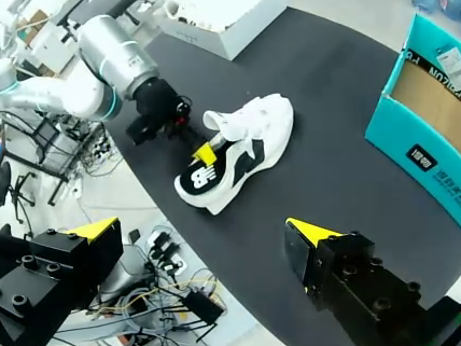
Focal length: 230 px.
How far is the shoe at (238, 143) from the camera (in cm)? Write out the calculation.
Physical size ≈ 23.5 cm
Edge pixels: (209, 211), (259, 98)
Apparent size = √((259 − 209)² + (211 − 98)²) = 124 px
Depth = focal length × physical size ÷ apparent size = 230 × 23.5 ÷ 124 = 43.6 cm
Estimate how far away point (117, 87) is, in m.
0.394
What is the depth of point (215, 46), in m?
0.607
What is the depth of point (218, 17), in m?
0.569
